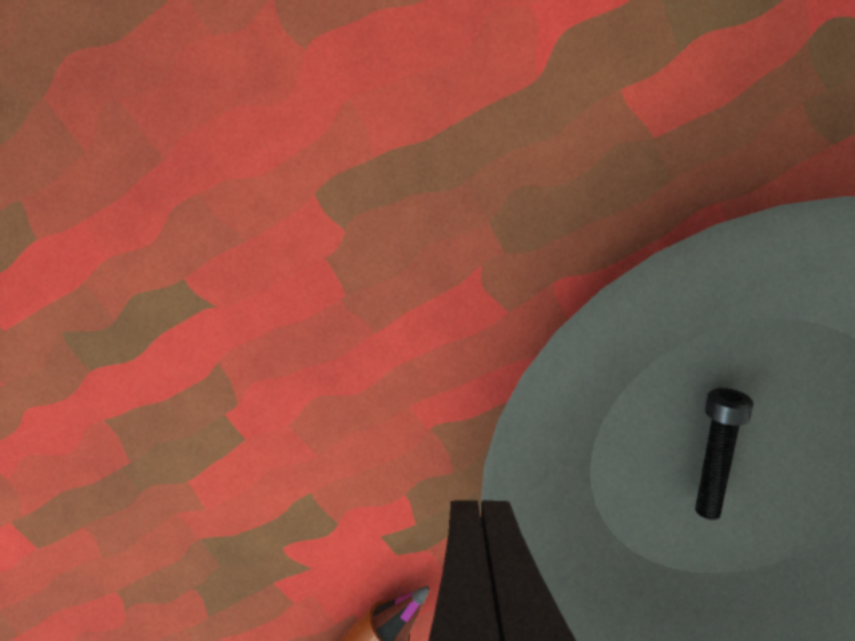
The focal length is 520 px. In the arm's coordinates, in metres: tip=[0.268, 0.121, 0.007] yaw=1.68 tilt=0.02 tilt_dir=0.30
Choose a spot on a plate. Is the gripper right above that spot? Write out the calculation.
Plate: pixel (644, 432)
Where the gripper would land: (461, 368)
Error right in the picture ≈ 0.061 m
Error up in the picture ≈ -0.022 m
Picture right, in the arm's axes = (cos(yaw), sin(yaw)) = (cos(1.68), sin(1.68)) = (-0.109, 0.994)
Picture up, in the arm's axes = (-sin(yaw), cos(yaw)) = (-0.994, -0.109)
Move = error right * picture right + error up * picture up = 0.061 * (-0.109, 0.994) + (-0.022) * (-0.994, -0.109) = (0.015, 0.063) m
New position = tip + move = (0.268, 0.121) + (0.015, 0.063) = (0.283, 0.184) m
Length of the move = sqrt(0.015^2 + 0.063^2) = 0.065 m
Lined up (within 0.02 m)? 0.065 >= 0.02, so no
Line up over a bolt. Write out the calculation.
Bolt: pixel (720, 448)
Where the gripper would land: (461, 368)
Error right in the picture ≈ 0.081 m
Error up in the picture ≈ -0.021 m
Picture right, in the arm's axes = (cos(yaw), sin(yaw)) = (cos(1.68), sin(1.68)) = (-0.109, 0.994)
Picture up, in the arm's axes = (-sin(yaw), cos(yaw)) = (-0.994, -0.109)
Move = error right * picture right + error up * picture up = 0.081 * (-0.109, 0.994) + (-0.021) * (-0.994, -0.109) = (0.012, 0.083) m
New position = tip + move = (0.268, 0.121) + (0.012, 0.083) = (0.280, 0.204) m
Length of the move = sqrt(0.012^2 + 0.083^2) = 0.084 m
Lined up before moving (within 0.02 m)? 0.084 >= 0.02, so no
